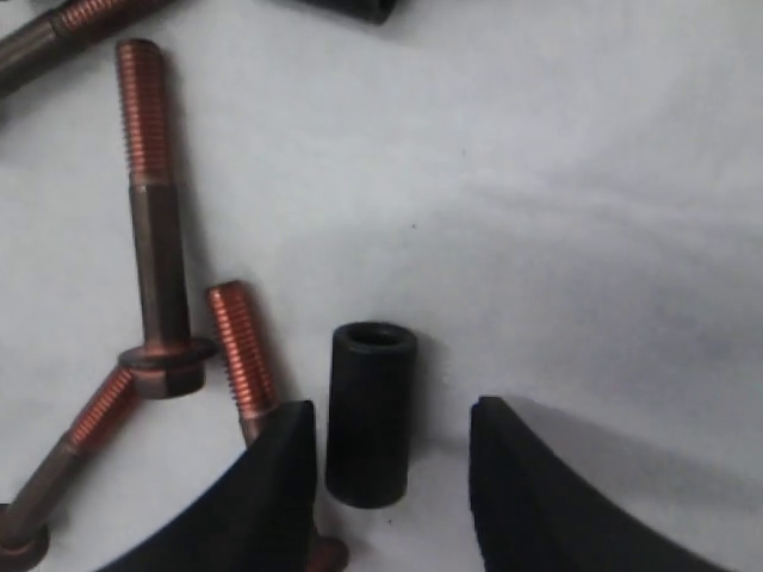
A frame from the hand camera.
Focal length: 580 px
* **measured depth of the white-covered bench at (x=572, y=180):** 0.108 m
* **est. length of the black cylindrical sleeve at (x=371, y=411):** 0.036 m
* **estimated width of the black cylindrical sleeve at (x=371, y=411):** 0.016 m
